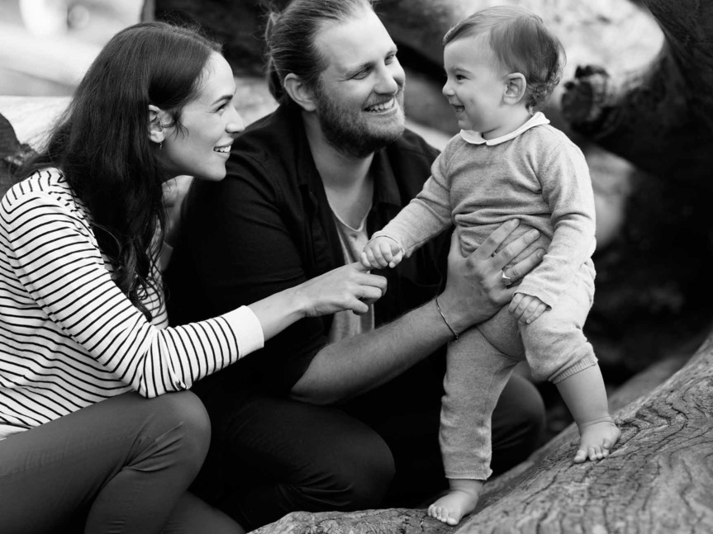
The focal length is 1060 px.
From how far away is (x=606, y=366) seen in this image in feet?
13.8

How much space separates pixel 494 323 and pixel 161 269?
97cm

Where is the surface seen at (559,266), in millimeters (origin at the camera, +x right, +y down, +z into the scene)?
(452, -2, 2358)

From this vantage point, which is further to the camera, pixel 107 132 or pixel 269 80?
pixel 269 80

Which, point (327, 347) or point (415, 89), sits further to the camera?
point (415, 89)

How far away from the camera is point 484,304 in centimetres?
256

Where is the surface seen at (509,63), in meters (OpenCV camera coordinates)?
(0.35, -0.47, 2.43)

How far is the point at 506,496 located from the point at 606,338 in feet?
7.37

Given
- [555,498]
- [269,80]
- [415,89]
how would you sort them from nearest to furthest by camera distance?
[555,498], [269,80], [415,89]

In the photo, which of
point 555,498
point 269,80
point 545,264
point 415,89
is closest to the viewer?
point 555,498

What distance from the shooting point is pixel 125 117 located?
8.17 ft

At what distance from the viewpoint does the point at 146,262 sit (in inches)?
103

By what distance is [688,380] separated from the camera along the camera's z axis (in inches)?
100

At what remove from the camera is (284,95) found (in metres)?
3.00

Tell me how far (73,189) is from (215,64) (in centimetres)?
47

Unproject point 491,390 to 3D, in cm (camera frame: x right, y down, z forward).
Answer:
(33, 30, 259)

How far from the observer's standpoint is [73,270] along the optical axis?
7.73 feet

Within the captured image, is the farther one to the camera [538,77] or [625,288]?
[625,288]

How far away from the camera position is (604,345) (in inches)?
165

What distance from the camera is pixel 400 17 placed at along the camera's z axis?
3505 mm

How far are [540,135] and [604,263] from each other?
1.73m

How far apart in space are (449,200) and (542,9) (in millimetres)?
1537

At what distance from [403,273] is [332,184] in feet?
1.06
